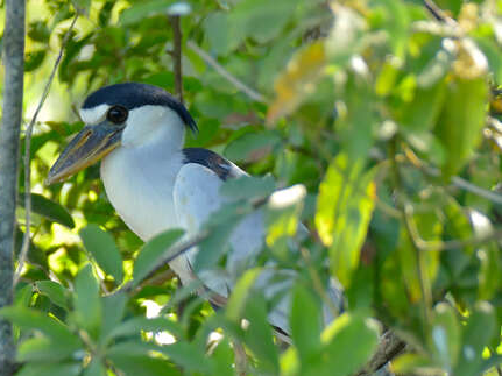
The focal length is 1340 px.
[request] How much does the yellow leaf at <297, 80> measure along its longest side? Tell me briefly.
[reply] I'd put the yellow leaf at <297, 80> at 0.09 m.
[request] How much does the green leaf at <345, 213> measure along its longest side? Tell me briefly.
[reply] I'd put the green leaf at <345, 213> at 0.12 m.
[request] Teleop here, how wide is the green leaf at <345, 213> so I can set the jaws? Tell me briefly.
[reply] Just about 0.05 m.
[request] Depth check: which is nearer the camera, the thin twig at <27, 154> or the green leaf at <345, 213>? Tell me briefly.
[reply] The green leaf sits closer.
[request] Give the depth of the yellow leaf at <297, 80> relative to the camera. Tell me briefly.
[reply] Looks like 1.19 m.
